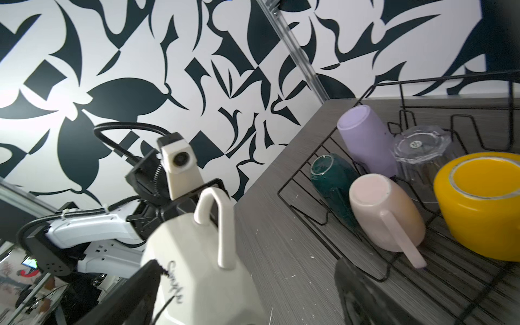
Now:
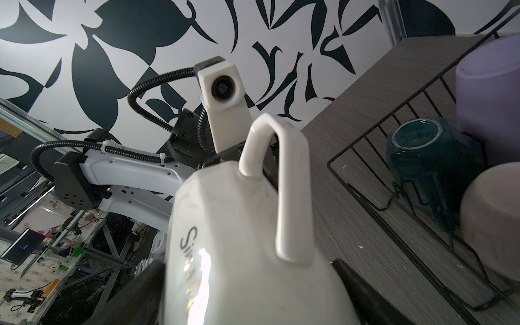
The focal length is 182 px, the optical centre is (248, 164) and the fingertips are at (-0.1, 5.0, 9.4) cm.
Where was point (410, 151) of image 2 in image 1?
[319, 176]
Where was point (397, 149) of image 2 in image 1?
[313, 176]
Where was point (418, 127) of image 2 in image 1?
[322, 160]
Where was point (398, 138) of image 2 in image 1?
[313, 168]
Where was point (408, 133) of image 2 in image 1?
[318, 165]
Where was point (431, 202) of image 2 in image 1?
[339, 209]
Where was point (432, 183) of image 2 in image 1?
[337, 195]
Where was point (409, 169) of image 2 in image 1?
[323, 188]
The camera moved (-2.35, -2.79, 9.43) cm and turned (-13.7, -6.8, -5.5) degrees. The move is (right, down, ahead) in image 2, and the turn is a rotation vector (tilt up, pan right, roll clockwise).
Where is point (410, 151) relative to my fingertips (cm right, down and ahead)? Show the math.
Match in image 1: (319, 176)
Lens distortion: small
Corrected for the turn = (319, 176) rotated by (13.7, 6.8, 5.5) degrees = (347, 140)
Parallax in x = 347 - 410 = -63 px
Pixels from centre = 347 - 248 = 99 px
Depth = (focal length × move right - pixels from centre × move ahead) / parallax = (182 × (-2.35) - 99 × 9.43) / (-63) = (-427.7 - 933.57) / (-63) = -1361.27 / (-63) = 21.6 cm
Right of the camera ≈ 19.4 cm
Down from the camera ≈ -1.4 cm
From the fingertips = (right, down, depth) - fingertips = (19.4, -1.4, 21.6) - (-0.1, 5.0, 9.4) = (19.5, -6.4, 12.2) cm
Is that point where the fingertips would close? no
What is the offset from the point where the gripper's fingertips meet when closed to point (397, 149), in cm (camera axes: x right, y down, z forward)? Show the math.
Match in image 1: (313, 176)
Lens distortion: small
Corrected for the turn = (313, 176) rotated by (13.7, 6.8, 5.5) degrees = (340, 139)
Parallax in x = 340 - 397 = -57 px
Pixels from centre = 340 - 248 = 92 px
Depth = (focal length × move right - pixels from centre × move ahead) / parallax = (182 × (-2.35) - 92 × 9.43) / (-57) = (-427.7 - 867.56) / (-57) = -1295.26 / (-57) = 22.7 cm
Right of the camera ≈ 18.7 cm
Down from the camera ≈ -1.7 cm
From the fingertips = (right, down, depth) - fingertips = (18.7, -1.7, 22.7) - (-0.1, 5.0, 9.4) = (18.8, -6.7, 13.3) cm
Is that point where the fingertips would close? no
